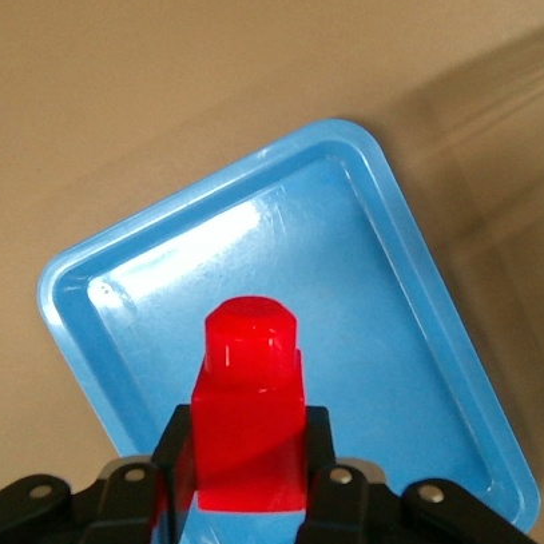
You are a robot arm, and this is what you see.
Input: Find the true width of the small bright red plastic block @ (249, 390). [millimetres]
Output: 30 mm
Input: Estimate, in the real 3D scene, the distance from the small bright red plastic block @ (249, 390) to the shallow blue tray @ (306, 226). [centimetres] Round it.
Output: 25 cm
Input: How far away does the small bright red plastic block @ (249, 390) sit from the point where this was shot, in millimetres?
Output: 137 mm
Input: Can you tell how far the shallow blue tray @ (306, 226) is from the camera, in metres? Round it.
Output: 0.37 m
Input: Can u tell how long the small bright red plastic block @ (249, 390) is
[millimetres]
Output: 59 mm
